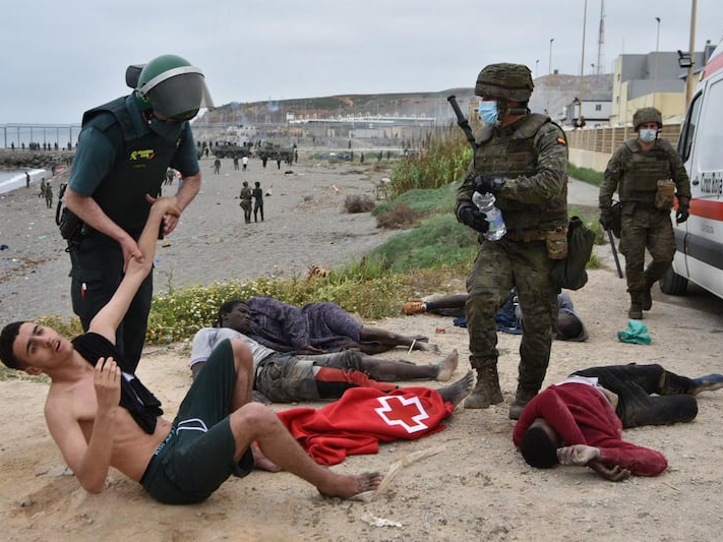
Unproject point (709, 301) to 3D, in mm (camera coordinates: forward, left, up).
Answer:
(9367, -4054, -356)

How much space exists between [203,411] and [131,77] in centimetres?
181

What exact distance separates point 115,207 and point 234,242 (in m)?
16.7

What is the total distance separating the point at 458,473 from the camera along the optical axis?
411cm

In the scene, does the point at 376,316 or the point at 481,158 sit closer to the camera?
the point at 481,158

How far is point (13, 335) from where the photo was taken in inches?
129

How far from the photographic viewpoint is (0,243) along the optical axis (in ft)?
77.2

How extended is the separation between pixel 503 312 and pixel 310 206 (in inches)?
907

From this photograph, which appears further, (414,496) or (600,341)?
(600,341)

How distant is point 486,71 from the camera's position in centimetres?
495

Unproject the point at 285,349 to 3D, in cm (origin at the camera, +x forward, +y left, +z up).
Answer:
(617, 59, -60)

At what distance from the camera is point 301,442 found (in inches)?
177

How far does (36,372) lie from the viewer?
341 cm

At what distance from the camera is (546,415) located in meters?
4.08

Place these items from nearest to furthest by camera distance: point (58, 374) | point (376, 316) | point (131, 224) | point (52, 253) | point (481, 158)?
point (58, 374) → point (131, 224) → point (481, 158) → point (376, 316) → point (52, 253)

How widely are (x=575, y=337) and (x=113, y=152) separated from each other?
184 inches

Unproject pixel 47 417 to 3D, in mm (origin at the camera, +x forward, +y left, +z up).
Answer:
(3380, 1332, -621)

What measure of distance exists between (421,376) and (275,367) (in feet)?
3.50

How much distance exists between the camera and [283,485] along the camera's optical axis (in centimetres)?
400

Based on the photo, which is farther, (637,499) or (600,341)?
(600,341)

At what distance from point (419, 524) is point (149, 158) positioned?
228 cm

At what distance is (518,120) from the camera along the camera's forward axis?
16.5 ft

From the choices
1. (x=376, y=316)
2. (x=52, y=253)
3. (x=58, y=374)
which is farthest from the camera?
(x=52, y=253)
